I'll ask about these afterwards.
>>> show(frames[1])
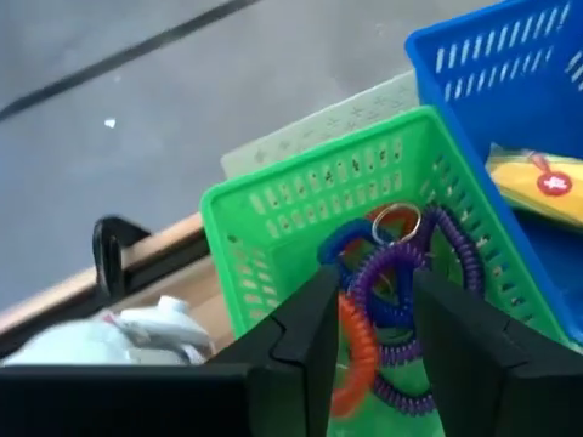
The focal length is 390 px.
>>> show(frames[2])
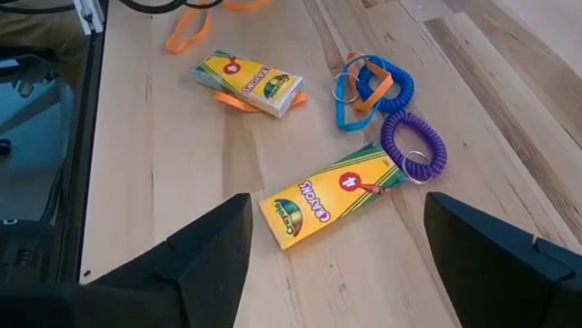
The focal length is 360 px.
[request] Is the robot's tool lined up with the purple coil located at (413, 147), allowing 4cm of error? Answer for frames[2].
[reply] No.
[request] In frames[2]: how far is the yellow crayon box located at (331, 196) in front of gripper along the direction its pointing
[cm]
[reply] Around 12.0cm.
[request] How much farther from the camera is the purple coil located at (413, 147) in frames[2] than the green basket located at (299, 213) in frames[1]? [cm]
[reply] 7.4cm.
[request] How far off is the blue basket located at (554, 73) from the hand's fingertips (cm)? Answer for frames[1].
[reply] Around 19.7cm.
